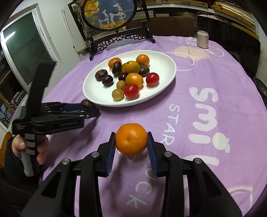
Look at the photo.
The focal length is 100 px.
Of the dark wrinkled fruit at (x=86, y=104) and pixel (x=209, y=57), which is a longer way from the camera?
pixel (x=209, y=57)
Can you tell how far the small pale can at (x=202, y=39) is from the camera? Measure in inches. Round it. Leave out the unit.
12
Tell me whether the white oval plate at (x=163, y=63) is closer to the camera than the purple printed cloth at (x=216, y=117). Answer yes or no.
no
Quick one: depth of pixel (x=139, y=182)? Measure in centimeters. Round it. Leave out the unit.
12
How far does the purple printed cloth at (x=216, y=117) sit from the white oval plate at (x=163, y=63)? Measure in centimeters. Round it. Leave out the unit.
20
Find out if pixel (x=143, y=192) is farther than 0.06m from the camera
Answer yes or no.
yes
